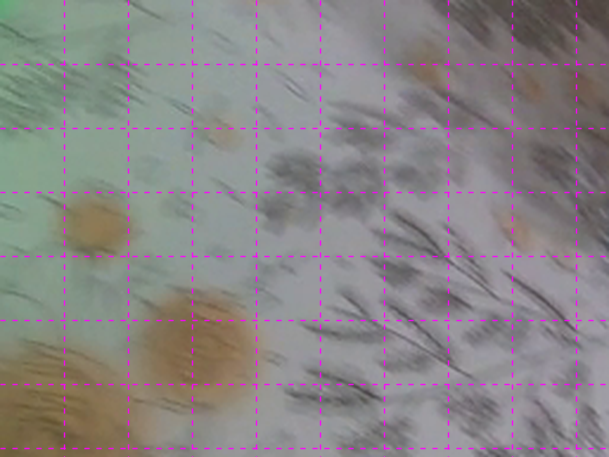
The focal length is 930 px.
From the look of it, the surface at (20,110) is 22 cm from the camera.
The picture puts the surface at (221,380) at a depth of 21 cm.
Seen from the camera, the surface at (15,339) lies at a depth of 19 cm.
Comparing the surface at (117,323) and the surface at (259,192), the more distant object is the surface at (259,192).
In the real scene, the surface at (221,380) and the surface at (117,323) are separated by 3 cm, point to point.
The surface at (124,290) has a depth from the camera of 21 cm.
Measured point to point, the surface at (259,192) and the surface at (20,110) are 6 cm apart.
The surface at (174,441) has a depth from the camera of 20 cm.
